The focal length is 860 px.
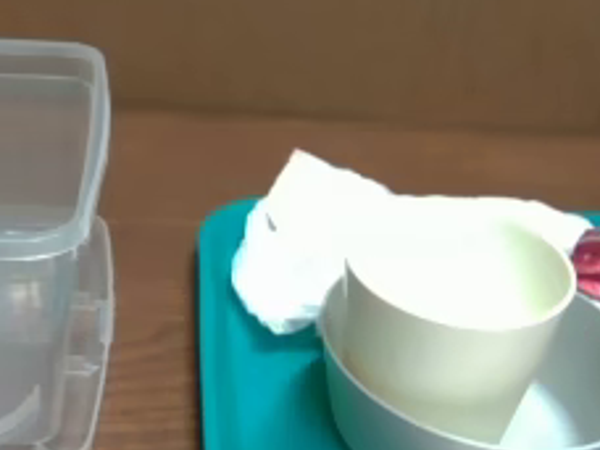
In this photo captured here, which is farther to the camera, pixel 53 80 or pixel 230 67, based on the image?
pixel 230 67

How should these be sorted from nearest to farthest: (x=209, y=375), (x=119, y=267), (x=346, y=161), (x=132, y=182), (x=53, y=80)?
(x=209, y=375) < (x=53, y=80) < (x=119, y=267) < (x=132, y=182) < (x=346, y=161)

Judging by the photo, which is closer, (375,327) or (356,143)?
(375,327)

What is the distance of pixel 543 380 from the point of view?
0.376 metres

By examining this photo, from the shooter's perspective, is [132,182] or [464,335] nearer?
[464,335]

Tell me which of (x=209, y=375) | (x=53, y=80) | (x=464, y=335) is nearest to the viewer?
(x=464, y=335)

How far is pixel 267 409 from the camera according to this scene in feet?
1.155

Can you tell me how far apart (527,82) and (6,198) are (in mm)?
385

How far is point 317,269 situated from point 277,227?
0.037 meters

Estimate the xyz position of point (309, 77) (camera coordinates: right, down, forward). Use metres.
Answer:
(0.005, -0.105, 0.617)

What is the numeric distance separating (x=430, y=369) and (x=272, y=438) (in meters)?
0.083

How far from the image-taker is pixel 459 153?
0.608m

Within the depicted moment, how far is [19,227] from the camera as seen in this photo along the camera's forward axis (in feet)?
1.433

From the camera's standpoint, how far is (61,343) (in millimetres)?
302

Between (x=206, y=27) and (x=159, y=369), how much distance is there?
29.7cm

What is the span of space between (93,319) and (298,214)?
0.120 meters

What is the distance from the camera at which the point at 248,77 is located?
0.612 meters

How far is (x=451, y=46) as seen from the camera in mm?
618

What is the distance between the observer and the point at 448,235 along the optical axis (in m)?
0.324

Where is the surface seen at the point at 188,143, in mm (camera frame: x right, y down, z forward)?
(-76, -55, 568)

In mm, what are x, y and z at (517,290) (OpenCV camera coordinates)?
(73, 23, 311)

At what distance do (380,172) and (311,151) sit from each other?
4.9 centimetres

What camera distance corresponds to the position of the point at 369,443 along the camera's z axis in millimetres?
313
